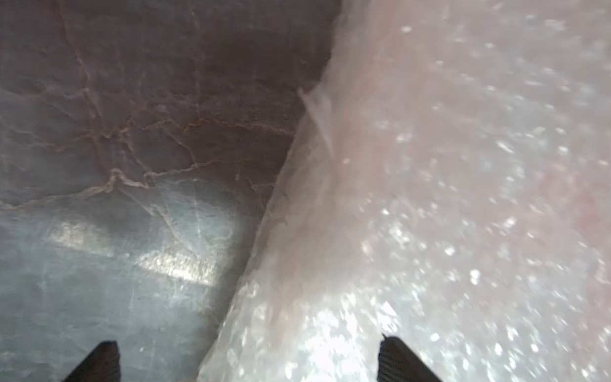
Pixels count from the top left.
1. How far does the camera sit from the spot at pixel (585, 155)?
It's roughly 13.9 cm from the lens.
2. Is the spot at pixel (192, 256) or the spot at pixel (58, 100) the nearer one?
The spot at pixel (58, 100), I think.
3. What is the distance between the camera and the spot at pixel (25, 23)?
Depth: 9.2 cm.
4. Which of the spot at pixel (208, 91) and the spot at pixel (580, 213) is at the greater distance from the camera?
The spot at pixel (580, 213), I'd say.
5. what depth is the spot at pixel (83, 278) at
Maybe 12.2 cm.
